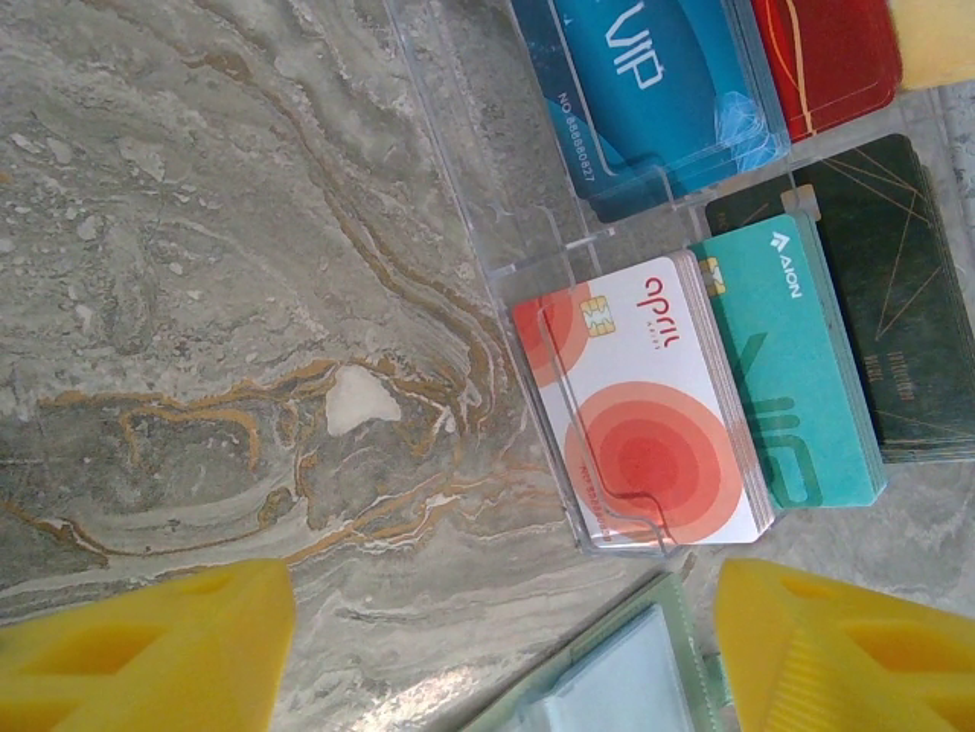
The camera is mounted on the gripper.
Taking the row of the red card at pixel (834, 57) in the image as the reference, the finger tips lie below it.
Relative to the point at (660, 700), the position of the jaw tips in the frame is higher.
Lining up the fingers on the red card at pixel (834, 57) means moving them 3 in right and 3 in up.
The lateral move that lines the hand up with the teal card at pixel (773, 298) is 3 in right.
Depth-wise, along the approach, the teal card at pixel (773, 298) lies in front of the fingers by 3 in.
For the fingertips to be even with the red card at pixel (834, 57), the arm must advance 4 in.
